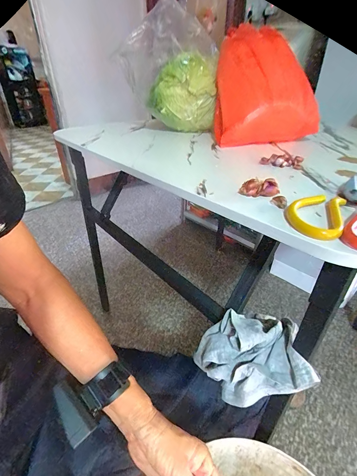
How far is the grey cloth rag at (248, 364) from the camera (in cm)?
39.4
